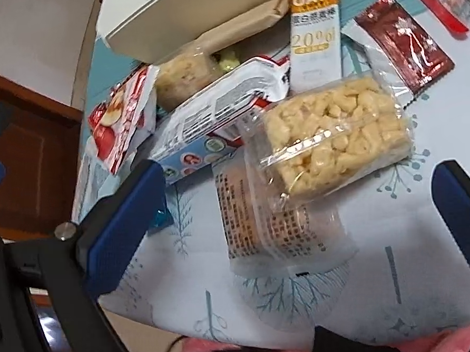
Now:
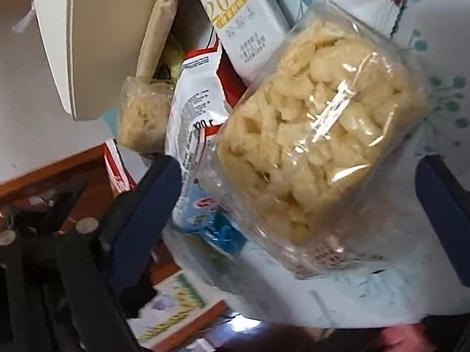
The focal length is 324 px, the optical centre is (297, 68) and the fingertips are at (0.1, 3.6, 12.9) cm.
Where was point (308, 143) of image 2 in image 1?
[337, 131]
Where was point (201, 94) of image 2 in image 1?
[265, 79]
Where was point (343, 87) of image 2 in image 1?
[373, 112]
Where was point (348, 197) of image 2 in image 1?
[342, 175]
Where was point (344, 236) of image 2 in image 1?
[308, 218]
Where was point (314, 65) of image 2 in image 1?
[361, 95]
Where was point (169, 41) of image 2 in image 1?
[239, 42]
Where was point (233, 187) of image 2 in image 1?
[265, 139]
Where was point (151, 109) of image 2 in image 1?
[196, 72]
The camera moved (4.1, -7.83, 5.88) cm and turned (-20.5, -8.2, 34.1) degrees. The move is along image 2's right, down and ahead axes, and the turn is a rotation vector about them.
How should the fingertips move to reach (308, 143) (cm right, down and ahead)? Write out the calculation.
Match in image 1: (337, 131)
Lens distortion: small
Without the rotation = (337, 131) rotated by (20.5, 8.2, -34.1) degrees = (379, -28)
Disparity in y = -28 - 143 = -171 px
Pixels from centre = -28 - 68 = -96 px
Depth = (focal length * move down - pixels from centre * move ahead) / disparity = (324 * (-7.83) - (-96) * 5.88) / (-171) = (-2536.92 - (-564.48)) / (-171) = -1972.44 / (-171) = 11.5 cm
Right of the camera = (x - centre x) * depth / focal length = (308 - 297) * 11.5 / 324 = 0.4 cm
Down from the camera = (y - centre y) * depth / focal length = (143 - 68) * 11.5 / 324 = 2.7 cm
Offset = (right, down, depth) - fingertips = (0.4, 2.7, 11.5) - (0.1, 3.6, 12.9) = (0.3, -0.9, -1.4) cm
Between the fingers? maybe
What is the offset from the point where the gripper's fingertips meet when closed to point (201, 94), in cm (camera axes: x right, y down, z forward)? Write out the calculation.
Match in image 1: (265, 79)
Lens distortion: small
Without the rotation = (265, 79) rotated by (20.5, 8.2, -34.1) degrees = (286, -30)
Disparity in y = -30 - 94 = -124 px
Pixels from centre = -30 - 68 = -98 px
Depth = (focal length * move down - pixels from centre * move ahead) / disparity = (324 * (-7.83) - (-98) * 5.88) / (-124) = (-2536.92 - (-576.24)) / (-124) = -1960.68 / (-124) = 15.8 cm
Right of the camera ≈ -4.9 cm
Down from the camera ≈ 1.3 cm
Offset = (right, down, depth) - fingertips = (-4.9, 1.3, 15.8) - (0.1, 3.6, 12.9) = (-5.0, -2.3, 2.9) cm
Between the fingers? no
